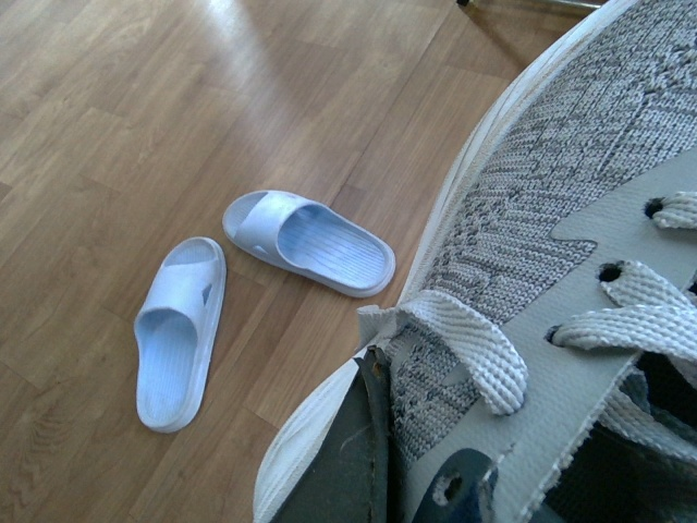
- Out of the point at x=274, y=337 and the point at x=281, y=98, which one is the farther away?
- The point at x=281, y=98
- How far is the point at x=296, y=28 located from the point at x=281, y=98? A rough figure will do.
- 20cm
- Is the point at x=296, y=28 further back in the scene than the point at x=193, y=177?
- Yes
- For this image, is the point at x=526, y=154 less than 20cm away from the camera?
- Yes
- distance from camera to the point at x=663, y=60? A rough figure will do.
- 9cm
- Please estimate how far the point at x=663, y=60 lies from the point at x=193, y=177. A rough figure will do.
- 74cm
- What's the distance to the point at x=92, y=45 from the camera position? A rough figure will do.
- 101cm
